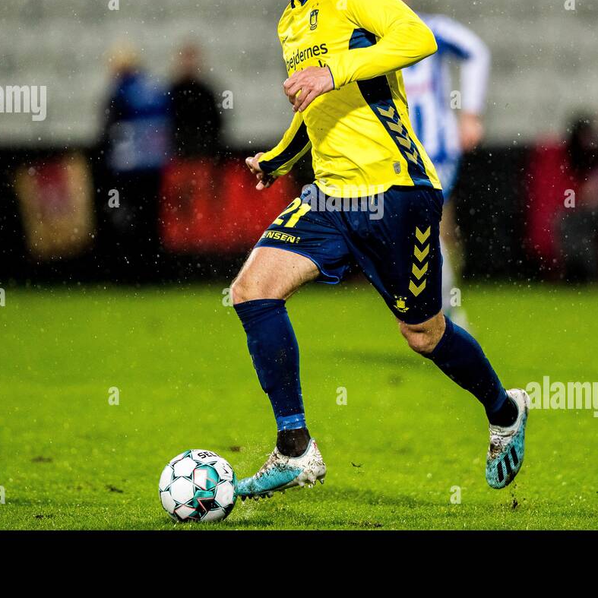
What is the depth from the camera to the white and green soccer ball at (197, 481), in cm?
416.4
